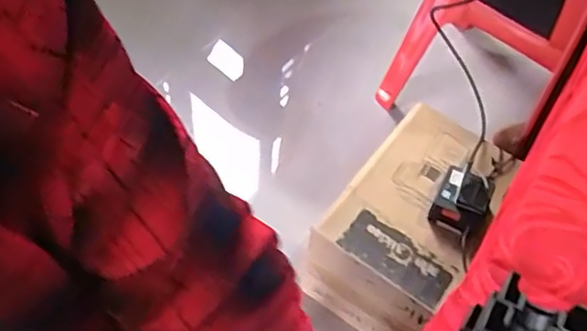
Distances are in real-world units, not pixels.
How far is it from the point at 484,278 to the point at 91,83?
0.35 meters

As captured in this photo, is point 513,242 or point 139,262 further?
point 513,242

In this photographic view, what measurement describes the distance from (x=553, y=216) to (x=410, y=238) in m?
0.35

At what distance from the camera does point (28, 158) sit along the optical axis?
210mm

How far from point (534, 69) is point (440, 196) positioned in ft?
2.04

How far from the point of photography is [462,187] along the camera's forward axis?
0.83 meters

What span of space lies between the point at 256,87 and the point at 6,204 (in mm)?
1691

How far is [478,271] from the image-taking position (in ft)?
1.55

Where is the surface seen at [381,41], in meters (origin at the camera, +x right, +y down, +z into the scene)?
(0.258, -0.362, 1.733)

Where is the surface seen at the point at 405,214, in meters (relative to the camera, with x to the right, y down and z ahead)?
(0.164, 0.072, 0.868)

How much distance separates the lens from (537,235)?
492mm

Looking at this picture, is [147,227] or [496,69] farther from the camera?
[496,69]

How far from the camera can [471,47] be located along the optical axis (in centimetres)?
135.6

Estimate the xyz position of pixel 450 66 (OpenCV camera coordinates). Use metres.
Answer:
(0.280, -0.177, 1.054)

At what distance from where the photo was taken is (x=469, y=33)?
132.7 centimetres

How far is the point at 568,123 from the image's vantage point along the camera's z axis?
23.26 inches

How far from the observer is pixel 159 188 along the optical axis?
26.5cm

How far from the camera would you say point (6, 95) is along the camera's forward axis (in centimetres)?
19.8

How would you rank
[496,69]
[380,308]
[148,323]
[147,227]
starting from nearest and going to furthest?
[147,227] → [148,323] → [380,308] → [496,69]

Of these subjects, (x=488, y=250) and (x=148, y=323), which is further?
(x=488, y=250)

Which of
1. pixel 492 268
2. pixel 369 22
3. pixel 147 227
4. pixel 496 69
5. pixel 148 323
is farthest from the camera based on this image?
pixel 369 22

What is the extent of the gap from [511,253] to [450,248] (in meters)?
0.37

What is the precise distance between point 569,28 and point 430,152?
0.886ft
